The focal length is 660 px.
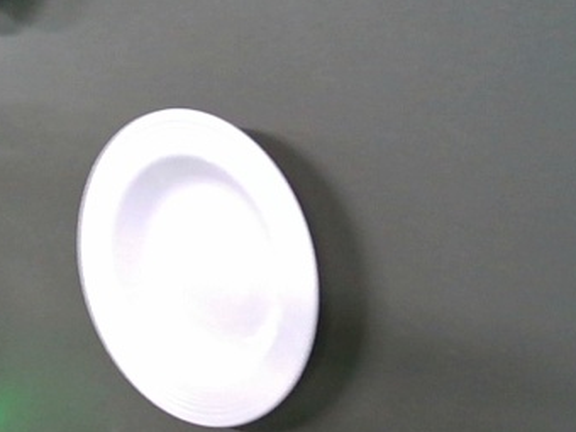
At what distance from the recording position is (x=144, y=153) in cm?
45.8

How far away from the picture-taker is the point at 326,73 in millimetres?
405

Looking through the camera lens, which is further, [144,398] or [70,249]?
[70,249]

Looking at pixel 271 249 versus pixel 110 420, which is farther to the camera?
pixel 110 420

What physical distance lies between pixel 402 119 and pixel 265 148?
3.85 inches

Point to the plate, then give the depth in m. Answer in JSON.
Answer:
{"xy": [195, 266], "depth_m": 0.474}

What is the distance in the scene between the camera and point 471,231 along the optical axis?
0.363m

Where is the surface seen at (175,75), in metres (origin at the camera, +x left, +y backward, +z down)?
(0.081, -0.476, -0.099)

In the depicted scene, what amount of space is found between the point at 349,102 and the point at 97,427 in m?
0.381

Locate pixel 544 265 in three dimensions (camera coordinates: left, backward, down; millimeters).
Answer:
(-132, -343, 26)

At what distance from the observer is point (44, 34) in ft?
1.817

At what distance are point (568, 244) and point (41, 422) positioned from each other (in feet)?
1.732

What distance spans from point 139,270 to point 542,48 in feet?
1.029

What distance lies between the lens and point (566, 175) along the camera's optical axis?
33.4 centimetres

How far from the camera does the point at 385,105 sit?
0.385 metres

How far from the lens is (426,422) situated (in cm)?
38.9

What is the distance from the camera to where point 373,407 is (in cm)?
40.9
